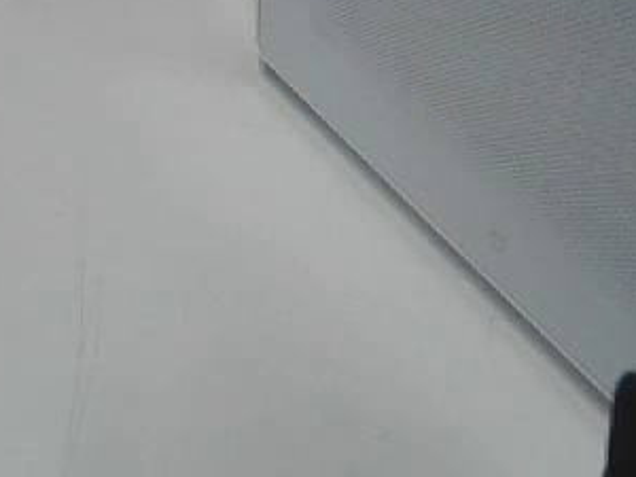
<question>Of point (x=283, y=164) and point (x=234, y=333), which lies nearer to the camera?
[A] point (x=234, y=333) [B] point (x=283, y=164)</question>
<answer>A</answer>
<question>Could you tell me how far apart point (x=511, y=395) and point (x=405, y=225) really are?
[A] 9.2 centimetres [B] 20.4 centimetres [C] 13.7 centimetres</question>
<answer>A</answer>
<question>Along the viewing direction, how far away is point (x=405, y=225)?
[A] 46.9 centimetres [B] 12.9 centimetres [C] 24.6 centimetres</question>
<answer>A</answer>
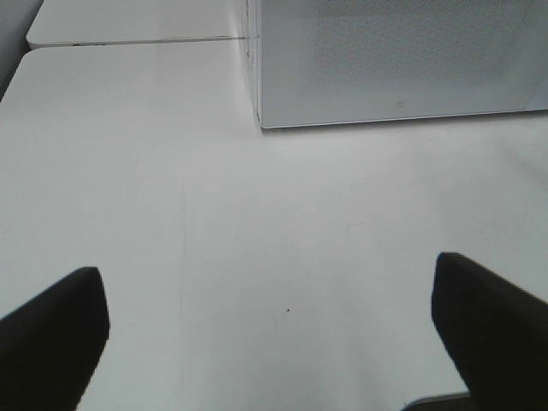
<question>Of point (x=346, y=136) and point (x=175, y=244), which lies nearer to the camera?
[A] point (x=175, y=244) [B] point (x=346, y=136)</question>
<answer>A</answer>
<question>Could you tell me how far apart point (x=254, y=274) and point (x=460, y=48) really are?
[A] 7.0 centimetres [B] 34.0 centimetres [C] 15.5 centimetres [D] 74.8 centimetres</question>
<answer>B</answer>
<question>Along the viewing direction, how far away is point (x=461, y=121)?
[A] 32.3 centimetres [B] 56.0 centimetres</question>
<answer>B</answer>
